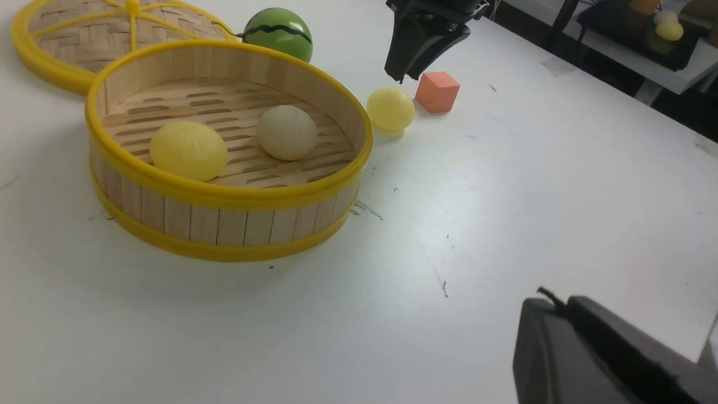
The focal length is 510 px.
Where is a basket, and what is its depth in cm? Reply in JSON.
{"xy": [260, 214], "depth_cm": 34.5}
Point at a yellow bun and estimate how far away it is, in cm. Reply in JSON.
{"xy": [188, 147], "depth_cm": 36.2}
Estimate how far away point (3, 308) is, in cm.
30.0
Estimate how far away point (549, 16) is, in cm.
117.1
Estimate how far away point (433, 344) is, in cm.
35.7
